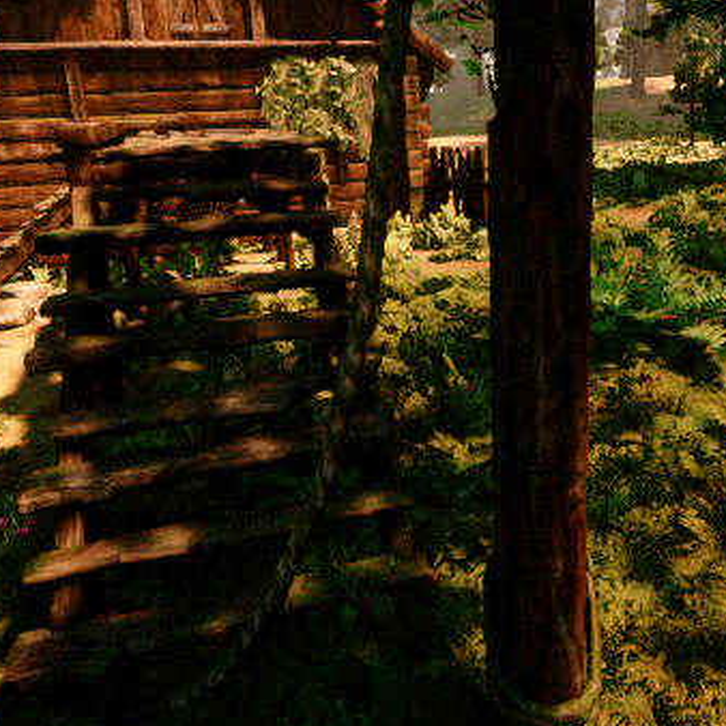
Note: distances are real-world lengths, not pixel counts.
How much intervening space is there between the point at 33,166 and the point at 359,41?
6119 mm

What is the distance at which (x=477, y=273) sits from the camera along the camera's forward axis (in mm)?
7056

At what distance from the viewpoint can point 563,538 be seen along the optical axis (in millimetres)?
1679

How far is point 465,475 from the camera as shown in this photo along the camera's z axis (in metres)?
3.69

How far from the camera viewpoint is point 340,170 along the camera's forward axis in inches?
515

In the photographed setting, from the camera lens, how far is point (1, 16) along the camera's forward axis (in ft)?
36.3

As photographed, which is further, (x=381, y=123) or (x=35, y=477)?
(x=35, y=477)

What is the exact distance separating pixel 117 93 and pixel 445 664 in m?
11.5

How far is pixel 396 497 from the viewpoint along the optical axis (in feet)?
11.2

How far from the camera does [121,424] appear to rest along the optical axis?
11.3ft

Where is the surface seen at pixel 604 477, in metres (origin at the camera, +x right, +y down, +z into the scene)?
(1.30, 0.59, 3.67)

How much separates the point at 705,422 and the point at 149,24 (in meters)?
11.5

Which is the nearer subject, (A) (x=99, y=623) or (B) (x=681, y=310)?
(A) (x=99, y=623)

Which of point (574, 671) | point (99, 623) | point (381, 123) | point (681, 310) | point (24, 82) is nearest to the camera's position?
point (381, 123)

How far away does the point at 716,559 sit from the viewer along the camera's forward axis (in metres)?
3.12

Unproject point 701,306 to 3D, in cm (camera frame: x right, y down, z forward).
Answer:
(252, -44, 490)

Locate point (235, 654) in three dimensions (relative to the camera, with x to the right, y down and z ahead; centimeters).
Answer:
(-38, 87, 230)

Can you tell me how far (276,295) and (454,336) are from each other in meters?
2.13

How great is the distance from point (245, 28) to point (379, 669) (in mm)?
11980

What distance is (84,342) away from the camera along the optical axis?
3.64 m

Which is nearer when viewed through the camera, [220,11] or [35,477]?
[35,477]

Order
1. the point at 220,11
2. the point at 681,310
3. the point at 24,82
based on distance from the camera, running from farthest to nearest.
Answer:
the point at 220,11 → the point at 24,82 → the point at 681,310

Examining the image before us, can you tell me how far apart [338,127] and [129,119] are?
3697 millimetres
